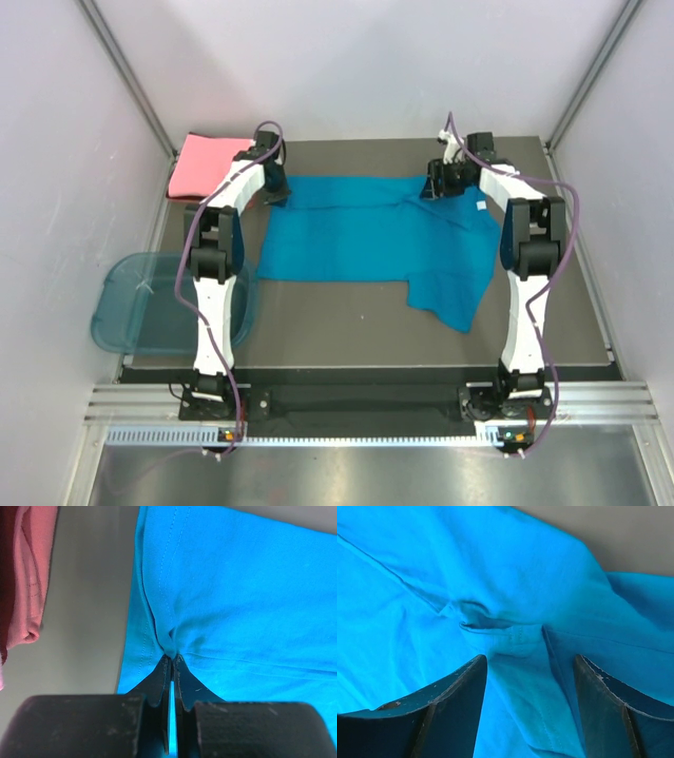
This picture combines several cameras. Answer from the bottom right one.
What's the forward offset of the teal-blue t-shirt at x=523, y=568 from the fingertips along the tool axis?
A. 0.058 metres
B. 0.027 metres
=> A. 0.058 metres
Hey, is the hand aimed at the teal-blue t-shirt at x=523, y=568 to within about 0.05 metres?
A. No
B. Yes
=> B. Yes
